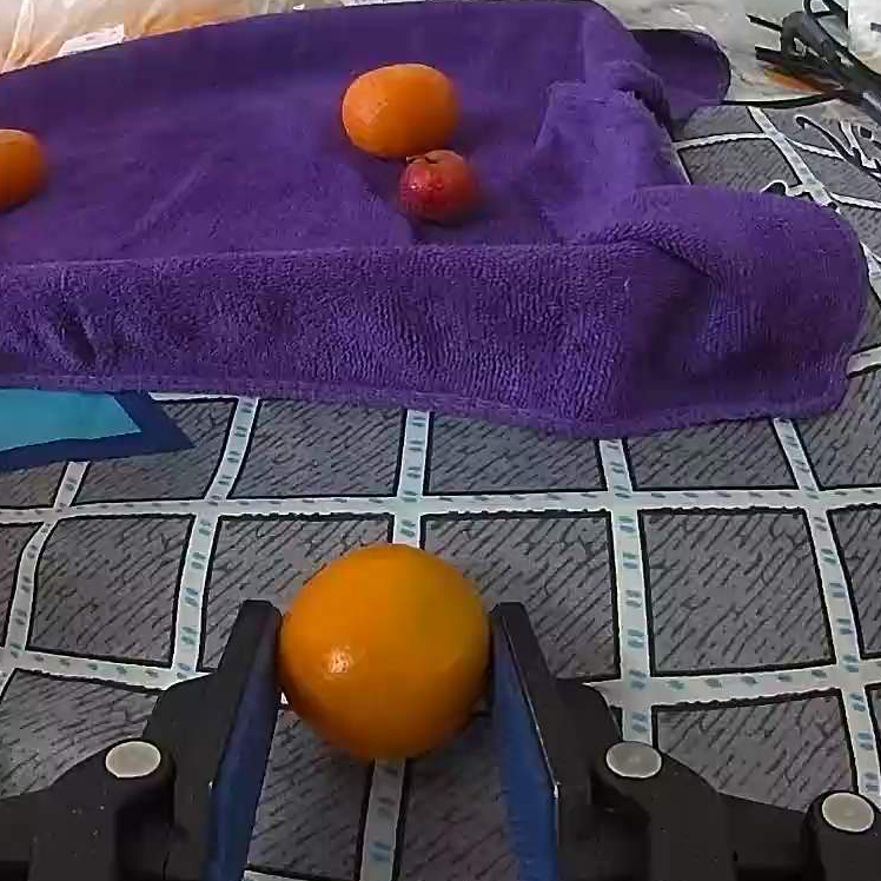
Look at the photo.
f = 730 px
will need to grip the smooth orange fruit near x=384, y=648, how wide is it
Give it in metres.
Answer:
Approx. 0.032 metres.
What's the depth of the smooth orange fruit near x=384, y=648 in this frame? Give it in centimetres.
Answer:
Approx. 9.9 centimetres.
